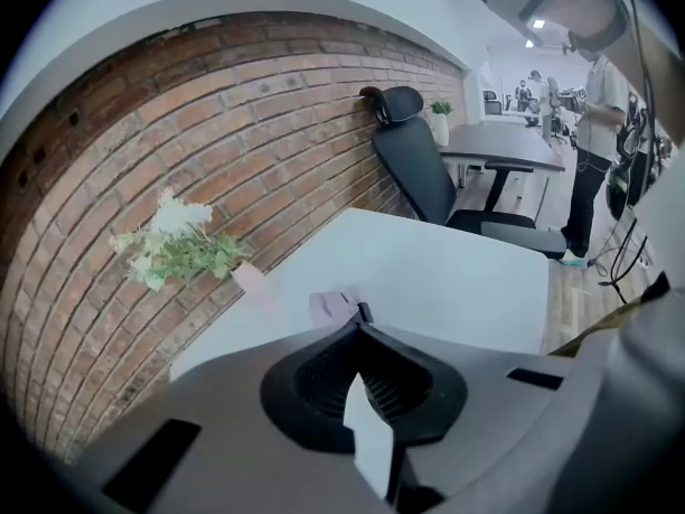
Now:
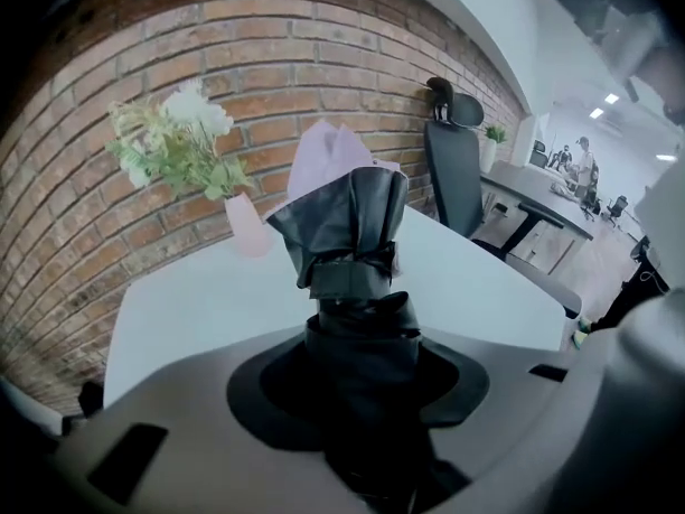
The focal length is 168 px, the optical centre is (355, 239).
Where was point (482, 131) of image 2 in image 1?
[429, 109]
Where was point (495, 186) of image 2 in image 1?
[457, 156]
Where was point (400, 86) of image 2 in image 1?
[337, 109]
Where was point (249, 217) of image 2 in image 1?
[254, 277]
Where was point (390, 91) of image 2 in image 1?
[329, 117]
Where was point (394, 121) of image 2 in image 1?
[344, 141]
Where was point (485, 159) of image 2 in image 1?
[440, 134]
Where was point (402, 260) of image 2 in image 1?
[389, 266]
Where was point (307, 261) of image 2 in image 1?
moved
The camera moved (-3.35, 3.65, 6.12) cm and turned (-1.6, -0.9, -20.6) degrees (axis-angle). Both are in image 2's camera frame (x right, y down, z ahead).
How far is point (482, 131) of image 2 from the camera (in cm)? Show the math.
Same point in image 1: (429, 109)
Lens distortion: too large to triangulate
Estimated depth: about 85.7 cm
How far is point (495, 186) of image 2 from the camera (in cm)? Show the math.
Same point in image 1: (457, 156)
Lens distortion: too large to triangulate
Estimated depth: about 74.7 cm
